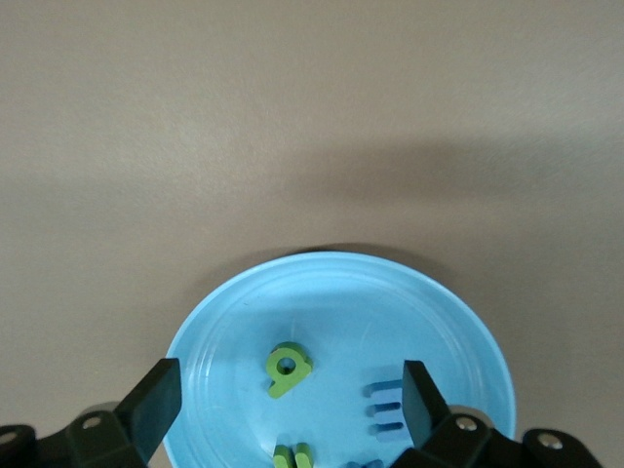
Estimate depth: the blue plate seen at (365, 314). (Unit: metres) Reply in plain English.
About 0.220 meters.
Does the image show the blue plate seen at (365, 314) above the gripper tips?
Yes.
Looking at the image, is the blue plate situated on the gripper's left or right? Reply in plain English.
It's right for the blue plate.
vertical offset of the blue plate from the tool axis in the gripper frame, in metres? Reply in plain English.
Roughly 0.013 meters up.
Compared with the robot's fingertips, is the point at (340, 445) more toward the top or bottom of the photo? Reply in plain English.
The point at (340, 445) is closer to the bottom edge than the robot's fingertips.
